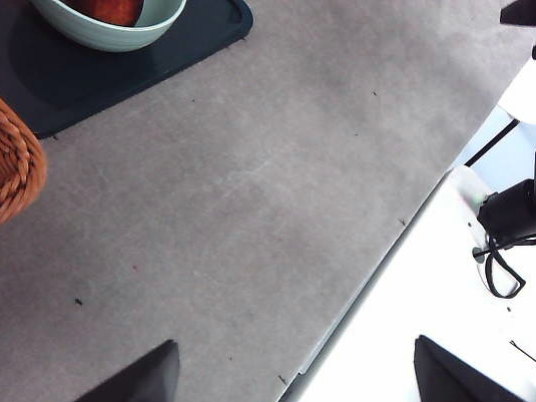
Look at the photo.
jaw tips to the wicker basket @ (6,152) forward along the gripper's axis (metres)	0.156
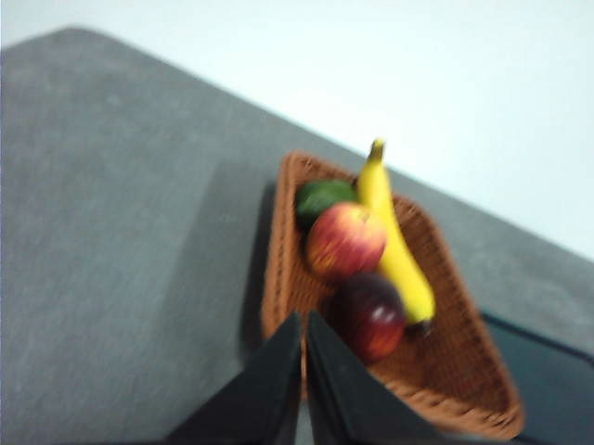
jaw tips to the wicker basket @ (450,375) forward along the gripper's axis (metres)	0.169
